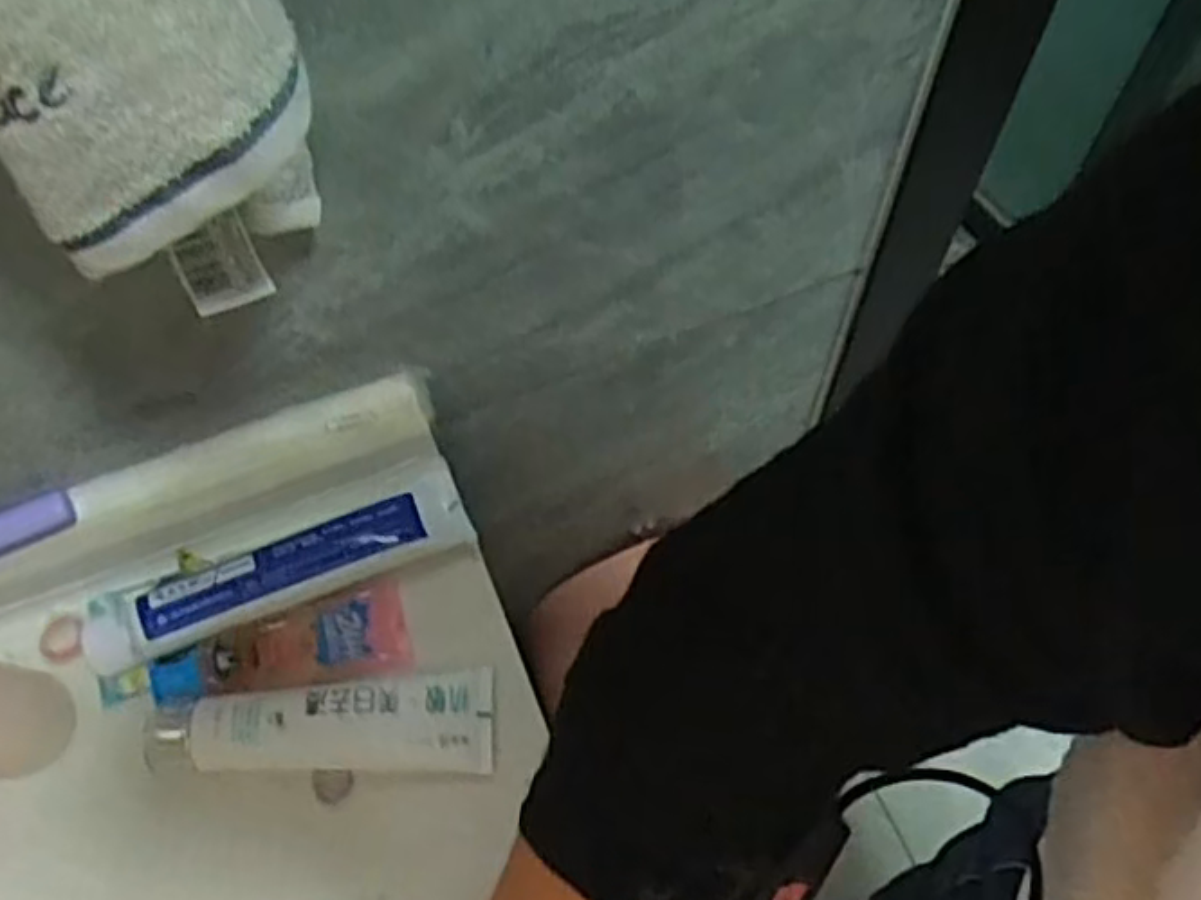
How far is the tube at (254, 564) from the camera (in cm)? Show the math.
Edges: (80, 638), (459, 495)
Actual span ≈ 22.1 cm
Span in pixels = √((459 - 80)² + (638 - 495)²) = 405 px
Focal length ≈ 1020 px
Distance from the camera = focal length · actual span / span in pixels = 1020 · 22.1 / 405 = 55.7 cm
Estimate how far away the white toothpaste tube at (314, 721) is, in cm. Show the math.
Edges: (174, 712), (495, 712)
Actual span ≈ 16.1 cm
Span in pixels = 495 - 174 = 321 px
Distance from the camera = focal length · actual span / span in pixels = 1020 · 16.1 / 321 = 51.2 cm
